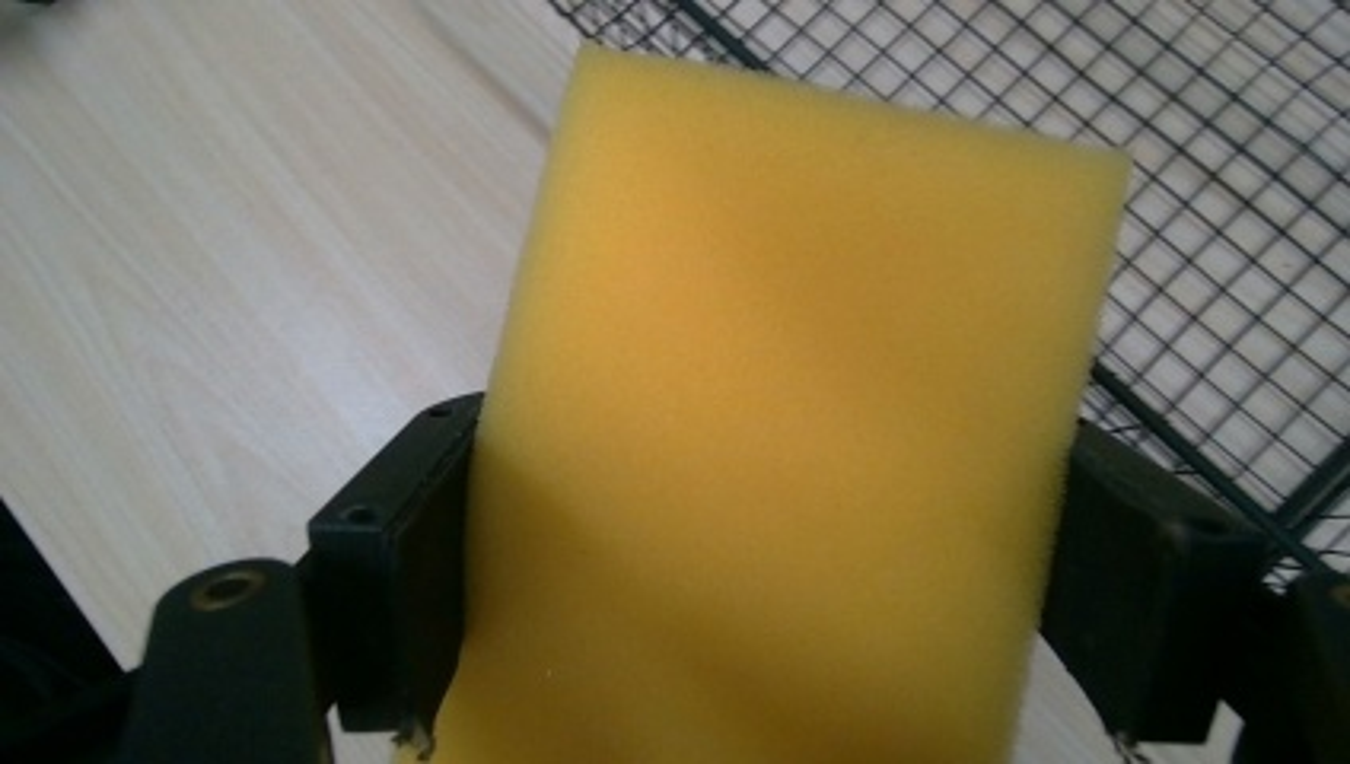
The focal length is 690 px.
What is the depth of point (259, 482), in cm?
23.1
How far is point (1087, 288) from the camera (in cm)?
7.6
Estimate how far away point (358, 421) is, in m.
0.231
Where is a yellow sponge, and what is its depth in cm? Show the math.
Location: (775, 431)
Endpoints: (489, 396), (1054, 511)
Apparent span = sqrt((1054 - 489)^2 + (511 - 396)^2) = 577 px
True span: about 6.6 cm
Distance from the camera = focal length * true span / apparent span = 690 * 6.6 / 577 = 7.9 cm
